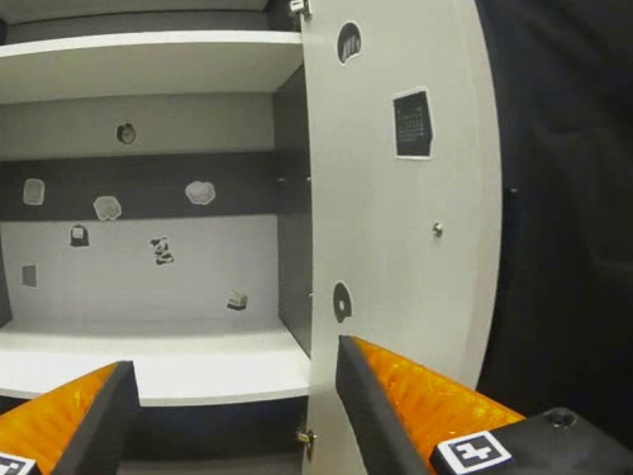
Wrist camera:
point [210, 323] camera distance (cm):
70.9
point [432, 162] camera distance (cm):
22.1
point [156, 77] camera distance (cm):
49.0
point [453, 115] camera distance (cm):
19.4
point [352, 331] camera distance (cm):
35.5
